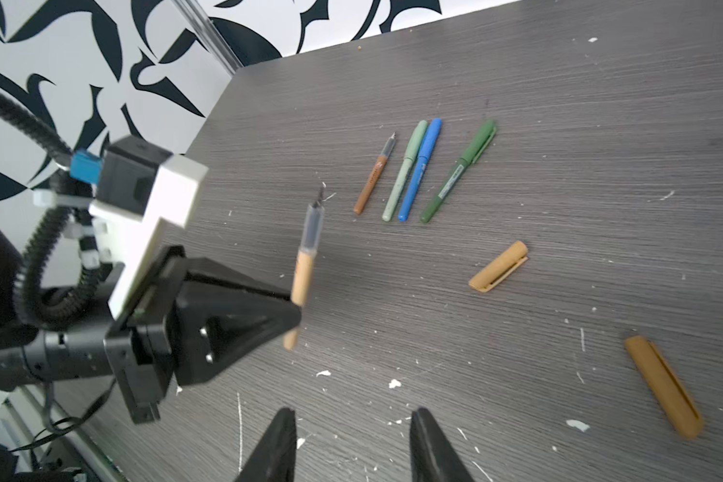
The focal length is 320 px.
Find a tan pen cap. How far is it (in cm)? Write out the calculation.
Pixel: (498, 266)
Opposite edges: (474, 289), (526, 247)
Size in pixels = sqrt((526 - 474)^2 + (289 - 247)^2) = 67 px
True size ≈ 5.8 cm
Depth = focal length * true size / size in pixels = 320 * 5.8 / 67 = 27.7 cm
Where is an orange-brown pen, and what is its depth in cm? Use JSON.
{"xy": [375, 173], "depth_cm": 41.7}
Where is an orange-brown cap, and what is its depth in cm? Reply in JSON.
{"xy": [663, 386], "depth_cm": 21.0}
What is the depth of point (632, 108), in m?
0.319
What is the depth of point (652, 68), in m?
0.330
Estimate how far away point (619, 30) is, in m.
0.371
